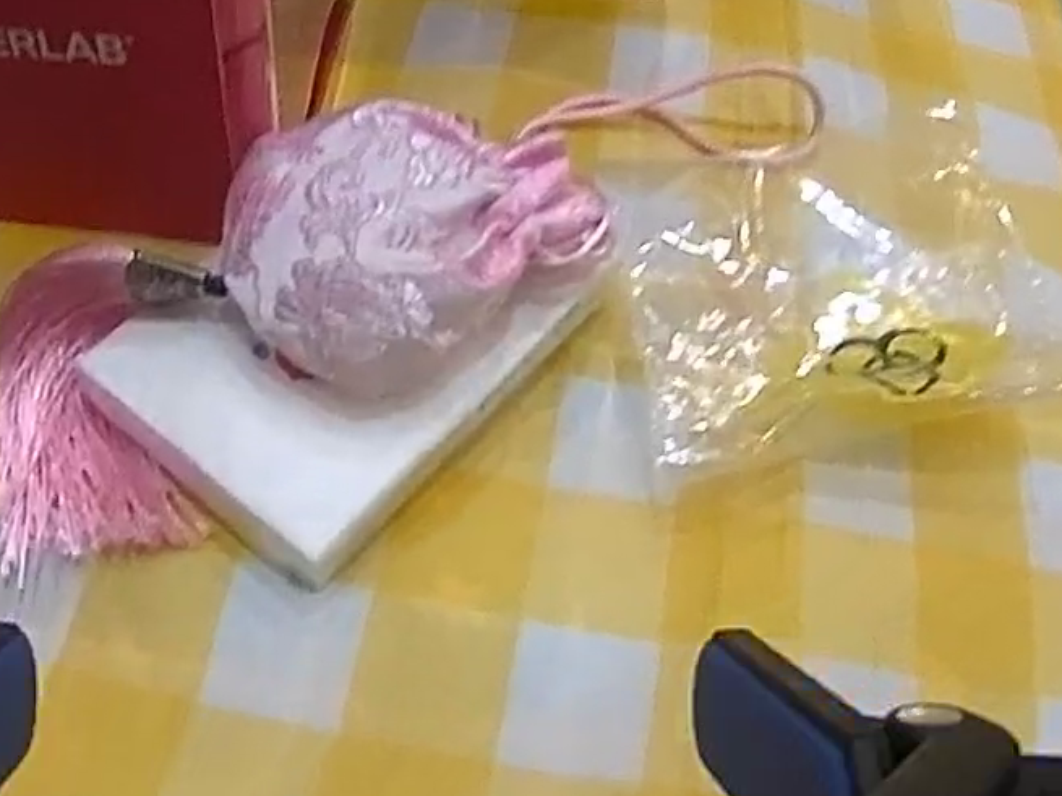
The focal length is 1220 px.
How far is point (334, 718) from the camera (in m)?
0.22
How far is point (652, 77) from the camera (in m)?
0.32
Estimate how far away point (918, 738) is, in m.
0.09
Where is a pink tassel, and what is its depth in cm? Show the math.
Location: (67, 482)
Edges: (41, 262), (99, 551)
Span in pixels = sqrt((99 - 41)**2 + (551 - 262)**2) = 295 px
True span ~ 6.0 cm
Depth = focal length * true span / span in pixels = 1220 * 6.0 / 295 = 24.8 cm
